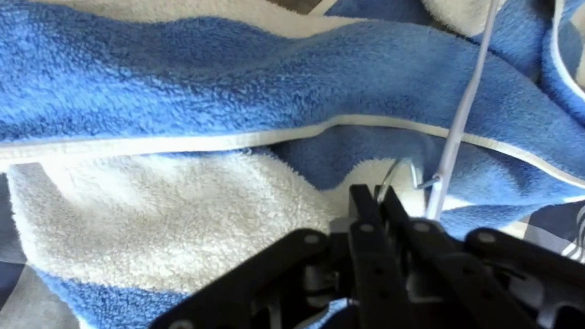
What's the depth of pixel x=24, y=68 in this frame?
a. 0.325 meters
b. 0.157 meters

b

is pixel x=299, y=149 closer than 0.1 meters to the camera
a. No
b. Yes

a

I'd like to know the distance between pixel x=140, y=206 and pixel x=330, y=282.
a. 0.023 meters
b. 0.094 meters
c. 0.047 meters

b

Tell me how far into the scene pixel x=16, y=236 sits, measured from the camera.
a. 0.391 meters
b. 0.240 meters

b

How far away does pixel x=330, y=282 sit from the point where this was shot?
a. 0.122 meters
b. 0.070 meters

a

